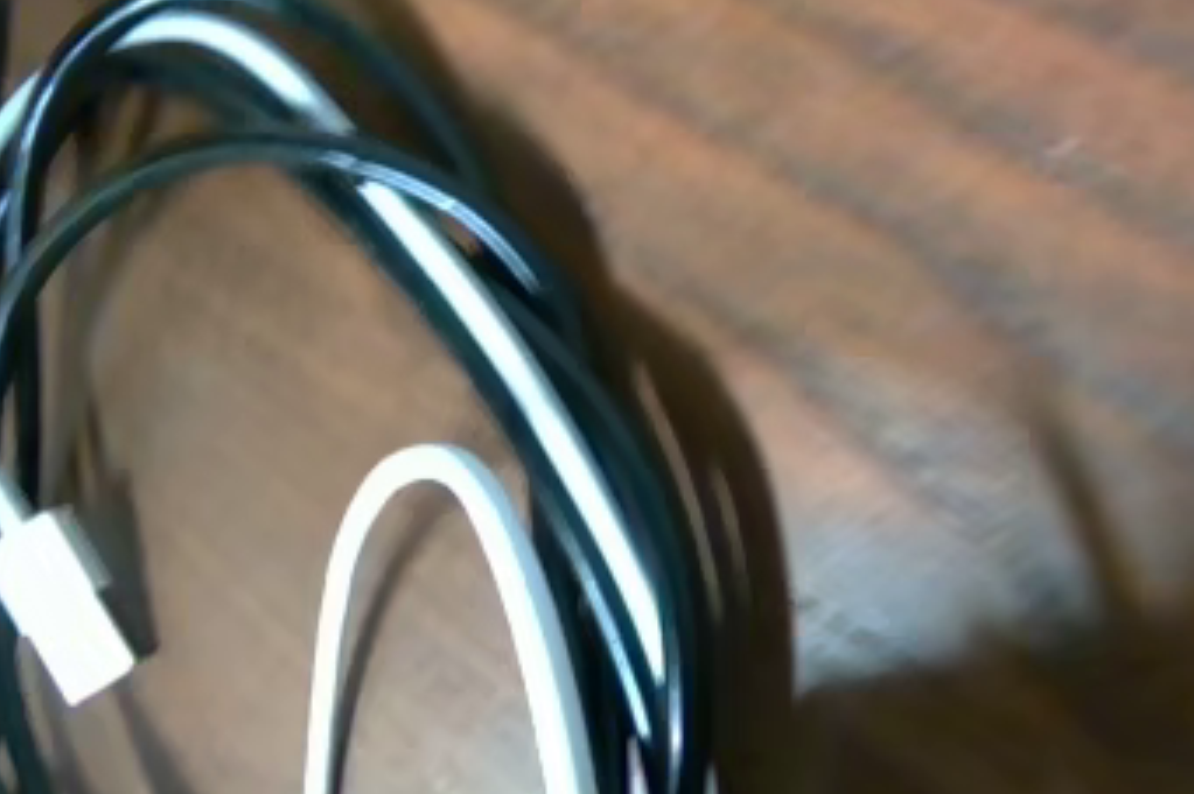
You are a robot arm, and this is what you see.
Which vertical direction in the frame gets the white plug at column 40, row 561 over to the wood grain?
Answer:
up
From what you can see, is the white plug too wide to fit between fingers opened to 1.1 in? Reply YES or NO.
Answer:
NO
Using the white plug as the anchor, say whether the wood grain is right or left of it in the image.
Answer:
right
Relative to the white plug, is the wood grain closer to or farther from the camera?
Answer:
closer
